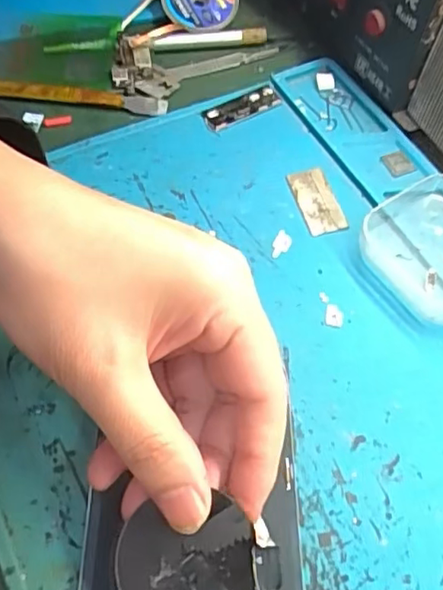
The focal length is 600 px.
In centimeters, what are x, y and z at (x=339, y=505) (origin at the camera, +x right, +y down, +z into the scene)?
(4.3, 7.8, 22.1)

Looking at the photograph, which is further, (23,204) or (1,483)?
(1,483)

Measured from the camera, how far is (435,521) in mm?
219

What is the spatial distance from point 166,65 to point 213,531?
25.5 cm

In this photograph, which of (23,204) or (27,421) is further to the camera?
(27,421)

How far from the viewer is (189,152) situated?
0.307 m

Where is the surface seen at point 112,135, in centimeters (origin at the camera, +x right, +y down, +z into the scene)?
(-5.7, -8.3, 31.2)

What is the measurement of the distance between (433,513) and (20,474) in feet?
0.500

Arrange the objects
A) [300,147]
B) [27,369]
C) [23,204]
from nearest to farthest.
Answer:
[23,204] < [27,369] < [300,147]

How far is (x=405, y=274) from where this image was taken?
0.880 ft

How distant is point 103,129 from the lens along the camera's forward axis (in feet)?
1.050

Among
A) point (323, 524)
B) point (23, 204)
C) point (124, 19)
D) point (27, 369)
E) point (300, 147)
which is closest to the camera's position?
point (23, 204)

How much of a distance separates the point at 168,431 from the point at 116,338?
0.110 ft

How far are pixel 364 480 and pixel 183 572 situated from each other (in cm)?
7.6

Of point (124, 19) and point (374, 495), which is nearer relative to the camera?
point (374, 495)

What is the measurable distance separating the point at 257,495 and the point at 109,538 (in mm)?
53

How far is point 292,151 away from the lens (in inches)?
12.27

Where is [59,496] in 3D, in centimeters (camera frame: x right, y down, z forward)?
(-5.8, 7.3, 22.0)

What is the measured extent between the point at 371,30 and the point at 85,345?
222 millimetres

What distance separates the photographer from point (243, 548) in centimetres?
19.6

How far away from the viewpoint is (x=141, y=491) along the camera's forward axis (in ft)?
0.660

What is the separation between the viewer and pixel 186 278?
182mm

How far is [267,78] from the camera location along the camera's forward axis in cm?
33.2
